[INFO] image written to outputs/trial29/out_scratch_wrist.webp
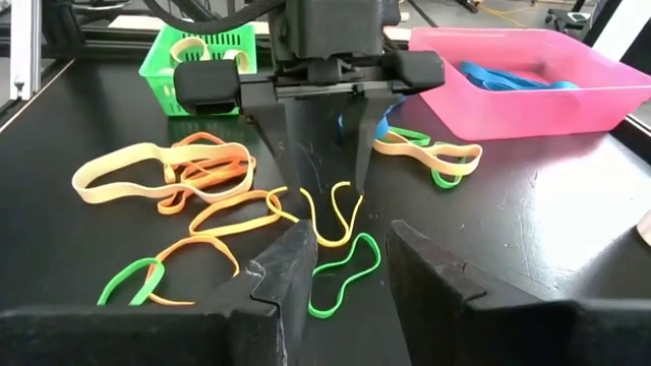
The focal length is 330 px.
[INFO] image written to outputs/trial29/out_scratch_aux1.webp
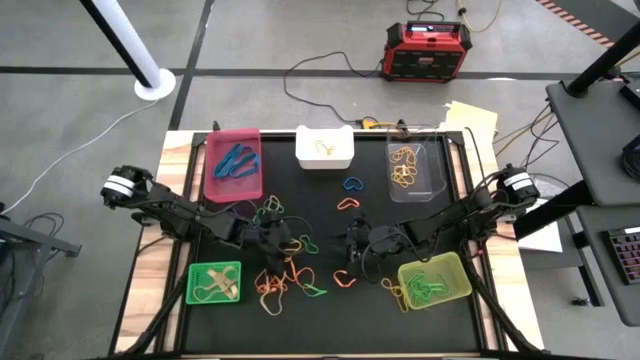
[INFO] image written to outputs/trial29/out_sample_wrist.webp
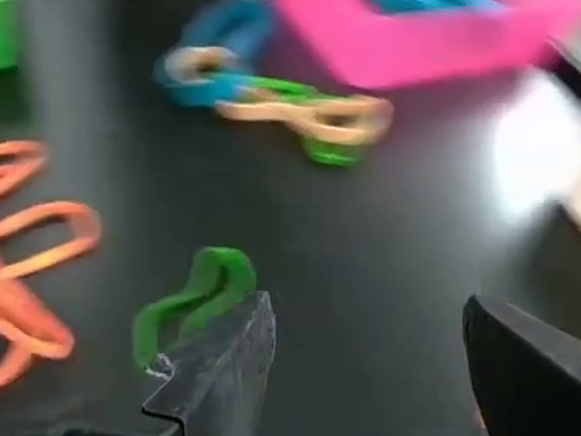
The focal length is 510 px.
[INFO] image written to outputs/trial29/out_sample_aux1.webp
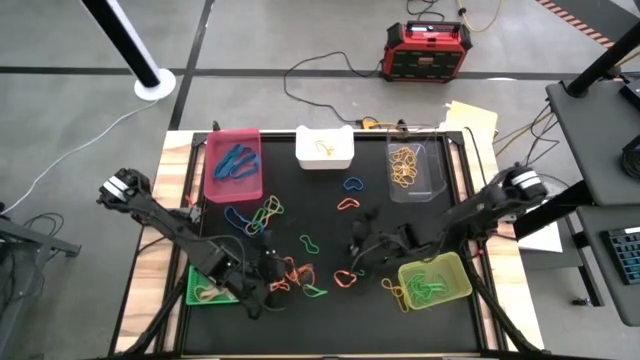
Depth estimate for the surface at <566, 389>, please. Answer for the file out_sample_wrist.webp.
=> Approx. 2.6 inches.
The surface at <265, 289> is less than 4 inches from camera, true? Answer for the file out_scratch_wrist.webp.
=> Yes.
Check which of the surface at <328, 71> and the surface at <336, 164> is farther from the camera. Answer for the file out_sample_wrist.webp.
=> The surface at <328, 71>.
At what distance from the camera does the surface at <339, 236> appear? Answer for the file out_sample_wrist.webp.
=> Approx. 12.1 inches.
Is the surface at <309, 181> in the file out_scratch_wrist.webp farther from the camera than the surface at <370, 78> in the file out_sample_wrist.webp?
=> No.
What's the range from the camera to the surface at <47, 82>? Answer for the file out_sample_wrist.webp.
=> Approx. 14.2 inches.
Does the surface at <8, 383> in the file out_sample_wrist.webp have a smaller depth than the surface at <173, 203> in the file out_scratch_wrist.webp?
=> Yes.
